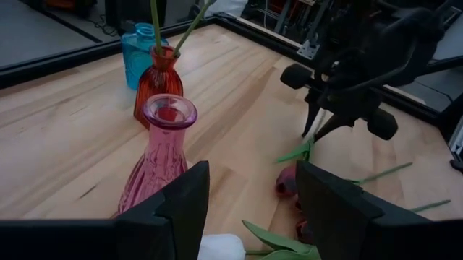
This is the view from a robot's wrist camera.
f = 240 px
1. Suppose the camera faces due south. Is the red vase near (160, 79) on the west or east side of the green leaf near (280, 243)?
east
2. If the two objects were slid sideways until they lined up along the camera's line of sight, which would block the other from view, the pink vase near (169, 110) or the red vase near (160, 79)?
the pink vase
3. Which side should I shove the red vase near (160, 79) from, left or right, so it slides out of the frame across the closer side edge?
right
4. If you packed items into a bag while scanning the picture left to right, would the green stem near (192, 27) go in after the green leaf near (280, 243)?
no
